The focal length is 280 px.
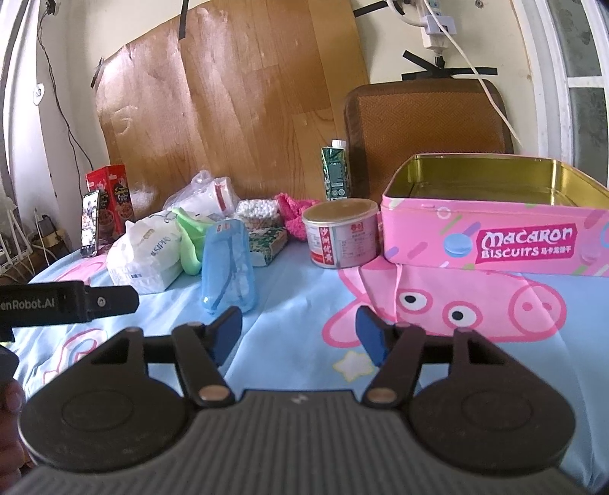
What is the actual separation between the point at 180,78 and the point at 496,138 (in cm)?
74.2

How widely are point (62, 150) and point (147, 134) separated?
348mm

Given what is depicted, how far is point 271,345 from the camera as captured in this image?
20.9 cm

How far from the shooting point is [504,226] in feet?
0.68

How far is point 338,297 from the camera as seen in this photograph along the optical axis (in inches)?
9.64

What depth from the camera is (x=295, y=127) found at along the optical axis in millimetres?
581

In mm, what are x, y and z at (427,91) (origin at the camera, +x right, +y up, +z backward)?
(262, 306, -467)

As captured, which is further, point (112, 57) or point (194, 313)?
point (112, 57)

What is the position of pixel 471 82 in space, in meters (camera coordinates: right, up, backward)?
(0.362, 0.336, -0.436)

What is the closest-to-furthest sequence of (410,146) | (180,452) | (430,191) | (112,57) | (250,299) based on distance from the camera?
(180,452), (250,299), (430,191), (410,146), (112,57)

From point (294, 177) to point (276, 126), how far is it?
12.3 cm

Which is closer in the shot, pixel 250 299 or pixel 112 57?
pixel 250 299

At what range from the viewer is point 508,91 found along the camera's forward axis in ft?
1.41

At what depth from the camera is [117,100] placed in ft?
2.06

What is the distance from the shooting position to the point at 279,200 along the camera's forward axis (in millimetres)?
359

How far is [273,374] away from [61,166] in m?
0.94

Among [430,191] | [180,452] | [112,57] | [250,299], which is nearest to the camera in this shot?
[180,452]

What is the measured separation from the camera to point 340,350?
0.19 metres

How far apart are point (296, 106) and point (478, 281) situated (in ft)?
1.64

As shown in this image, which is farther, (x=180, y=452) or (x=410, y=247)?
(x=410, y=247)

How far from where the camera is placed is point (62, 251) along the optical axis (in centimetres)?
67.5

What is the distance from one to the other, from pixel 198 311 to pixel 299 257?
5.32 inches

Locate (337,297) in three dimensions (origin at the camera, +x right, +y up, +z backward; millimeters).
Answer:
(36, -47, -245)
